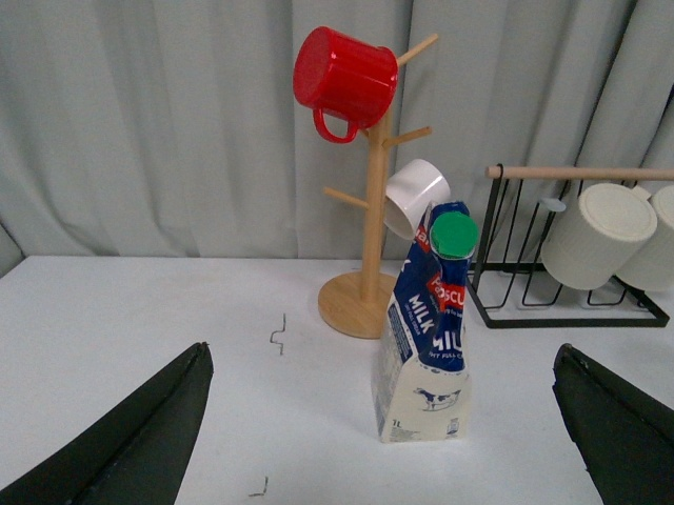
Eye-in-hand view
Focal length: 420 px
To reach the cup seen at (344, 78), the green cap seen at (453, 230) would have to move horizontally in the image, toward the left.
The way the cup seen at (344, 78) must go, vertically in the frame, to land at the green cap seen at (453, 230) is down.
